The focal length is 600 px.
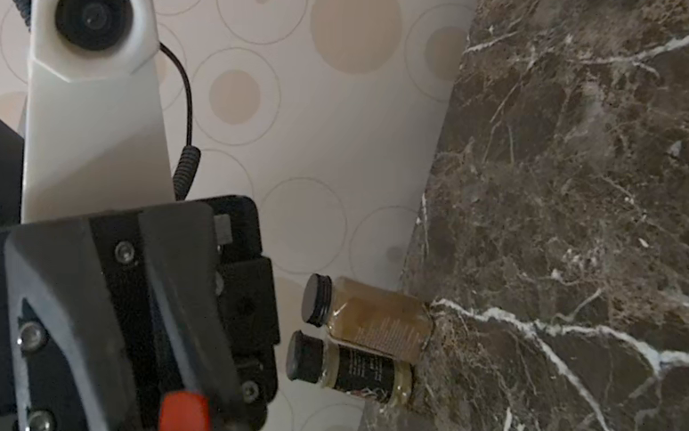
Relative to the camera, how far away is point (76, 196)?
0.171 meters

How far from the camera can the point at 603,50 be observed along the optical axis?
444mm

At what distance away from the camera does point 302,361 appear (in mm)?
566

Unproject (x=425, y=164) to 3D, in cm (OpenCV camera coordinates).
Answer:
(8.5, -5.9, 73.0)

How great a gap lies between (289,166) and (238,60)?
0.128 m

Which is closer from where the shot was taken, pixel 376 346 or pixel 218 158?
pixel 376 346

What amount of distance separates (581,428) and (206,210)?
299 millimetres

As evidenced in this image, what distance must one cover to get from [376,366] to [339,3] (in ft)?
1.174

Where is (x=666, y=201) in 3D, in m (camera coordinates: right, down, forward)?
(0.163, -0.011, 0.373)

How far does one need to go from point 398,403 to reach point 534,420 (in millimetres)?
172

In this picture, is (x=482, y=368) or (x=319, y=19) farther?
(x=319, y=19)

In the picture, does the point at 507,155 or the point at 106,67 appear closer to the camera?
the point at 106,67

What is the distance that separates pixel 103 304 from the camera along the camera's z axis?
12.5cm

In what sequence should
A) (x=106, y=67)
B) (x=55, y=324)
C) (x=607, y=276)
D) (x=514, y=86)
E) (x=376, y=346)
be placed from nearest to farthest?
(x=55, y=324) → (x=106, y=67) → (x=607, y=276) → (x=514, y=86) → (x=376, y=346)

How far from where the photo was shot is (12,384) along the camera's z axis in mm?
171

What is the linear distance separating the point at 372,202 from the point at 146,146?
1.822 ft

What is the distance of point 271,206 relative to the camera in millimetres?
693

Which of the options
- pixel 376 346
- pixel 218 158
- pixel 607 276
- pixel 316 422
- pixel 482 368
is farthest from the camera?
pixel 316 422

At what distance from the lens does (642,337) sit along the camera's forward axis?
36.9cm

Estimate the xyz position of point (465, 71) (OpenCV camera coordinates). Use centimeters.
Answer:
(11.3, -13.6, 62.9)

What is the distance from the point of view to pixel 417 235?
65.3cm

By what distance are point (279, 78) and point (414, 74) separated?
0.153 meters

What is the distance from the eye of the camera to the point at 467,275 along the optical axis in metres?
0.543
